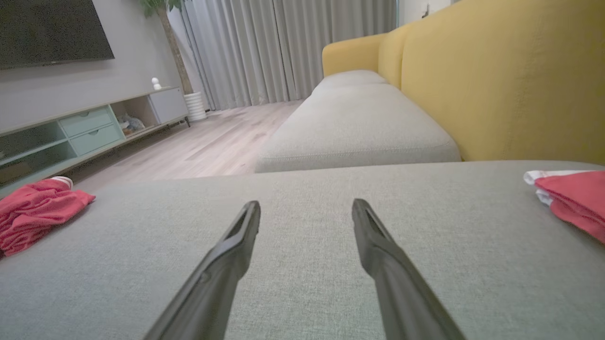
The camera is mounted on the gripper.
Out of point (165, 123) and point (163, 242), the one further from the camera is point (165, 123).
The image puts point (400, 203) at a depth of 291 mm.
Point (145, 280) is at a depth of 245 mm.
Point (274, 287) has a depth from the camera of 212 mm.
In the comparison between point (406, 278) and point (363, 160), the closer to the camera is point (406, 278).
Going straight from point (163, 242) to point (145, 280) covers 60 mm.
